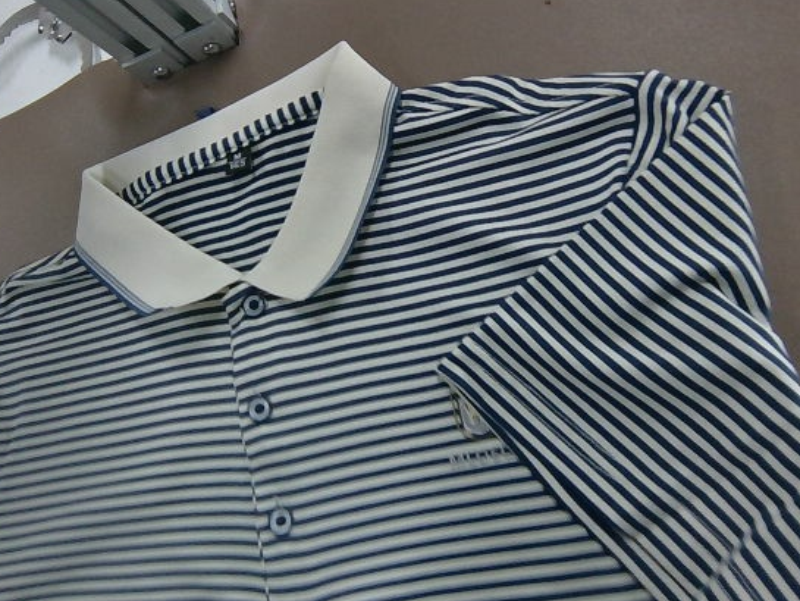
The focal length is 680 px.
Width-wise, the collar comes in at 163 mm.
